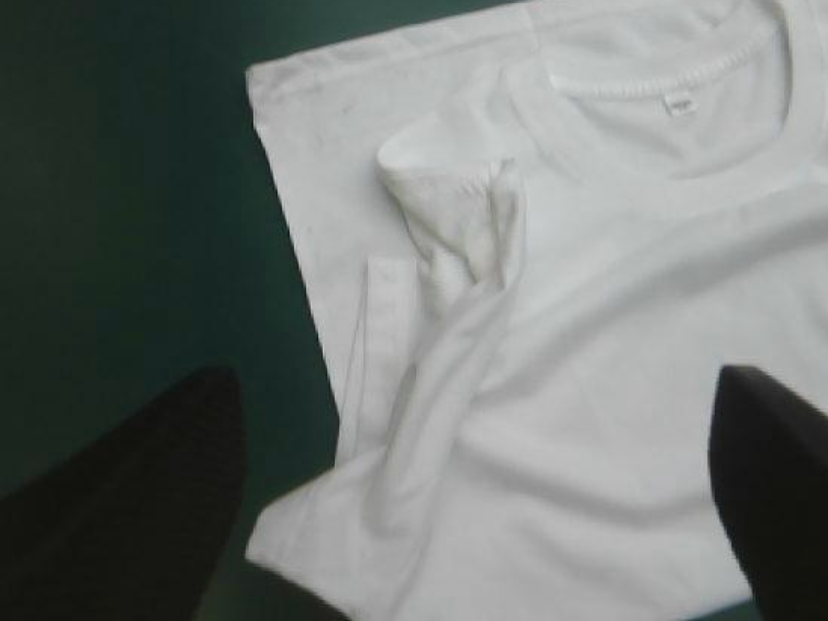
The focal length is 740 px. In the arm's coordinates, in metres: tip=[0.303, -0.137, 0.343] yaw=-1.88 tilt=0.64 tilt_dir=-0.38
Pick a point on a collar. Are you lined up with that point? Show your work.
Collar: at (680, 195)
Going straight down, the gripper lands at: (460, 427)
Gap right in the picture ≈ 0.125 m
Gap up in the picture ≈ 0.120 m
Picture right, in the arm's axes = (cos(yaw), sin(yaw)) = (cos(-1.88), sin(-1.88)) = (-0.304, -0.953)
Picture up, in the arm's axes = (-sin(yaw), cos(yaw)) = (0.953, -0.304)
Move = gap right × picture right + gap up × picture up = 0.125 × (-0.304, -0.953) + 0.120 × (0.953, -0.304) = (0.076, -0.156) m
Goal = tip + move = (0.303, -0.137) + (0.076, -0.156) = (0.379, -0.293) m
Distance to move = √(0.076² + (-0.156)²) = 0.174 m
Lined up (within 0.02 m)? 0.174 ≥ 0.02, so no
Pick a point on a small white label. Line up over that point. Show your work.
Small white label: at (679, 101)
Going straight down, the gripper lands at: (460, 427)
Gap right in the picture ≈ 0.130 m
Gap up in the picture ≈ 0.176 m
Picture right, in the arm's axes = (cos(yaw), sin(yaw)) = (cos(-1.88), sin(-1.88)) = (-0.304, -0.953)
Picture up, in the arm's axes = (-sin(yaw), cos(yaw)) = (0.953, -0.304)
Move = gap right × picture right + gap up × picture up = 0.130 × (-0.304, -0.953) + 0.176 × (0.953, -0.304) = (0.128, -0.177) m
Goal = tip + move = (0.303, -0.137) + (0.128, -0.177) = (0.431, -0.314) m
Distance to move = √(0.128² + (-0.177)²) = 0.218 m
Lined up before moving (within 0.02 m)? 0.218 ≥ 0.02, so no
